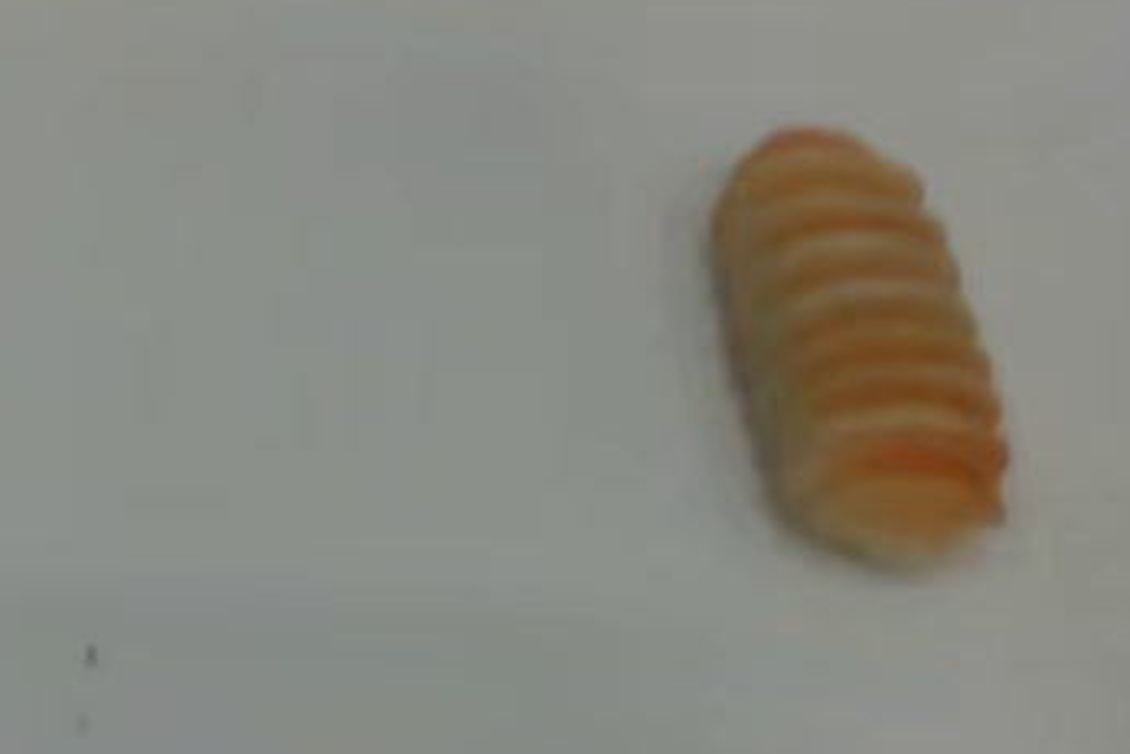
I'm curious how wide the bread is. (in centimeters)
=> 6.6 cm.
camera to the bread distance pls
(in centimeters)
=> 53.6 cm.
